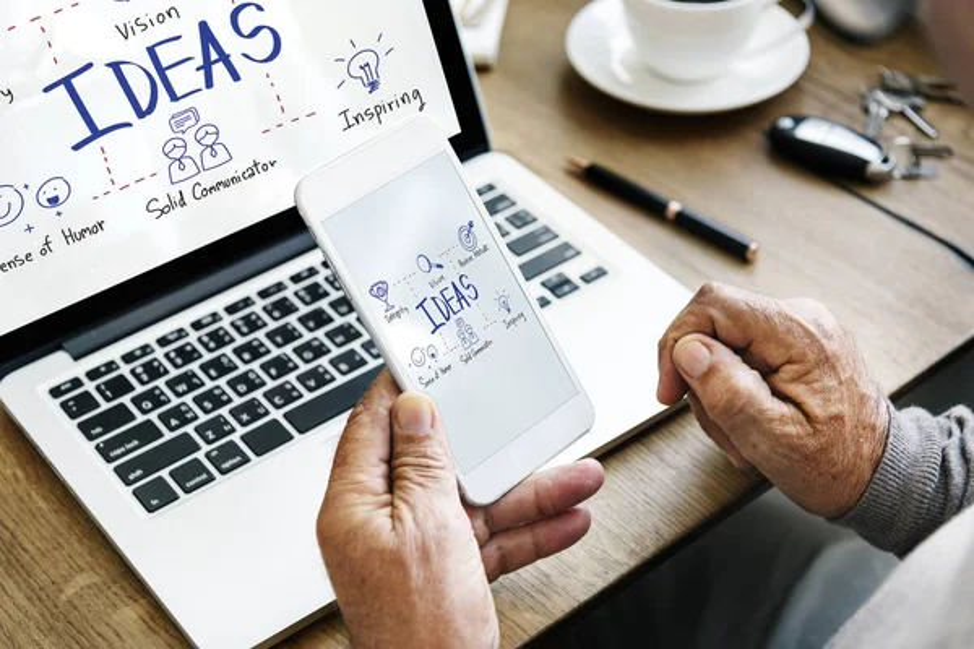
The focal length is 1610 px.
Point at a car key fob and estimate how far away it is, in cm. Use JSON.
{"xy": [831, 148], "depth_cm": 89.3}
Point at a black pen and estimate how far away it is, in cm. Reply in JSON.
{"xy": [669, 210], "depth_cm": 86.1}
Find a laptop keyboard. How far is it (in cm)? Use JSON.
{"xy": [258, 370], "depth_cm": 76.3}
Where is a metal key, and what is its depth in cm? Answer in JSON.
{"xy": [921, 86], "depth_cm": 96.2}
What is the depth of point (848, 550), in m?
0.833
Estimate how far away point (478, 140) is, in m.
0.849
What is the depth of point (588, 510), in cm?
72.5
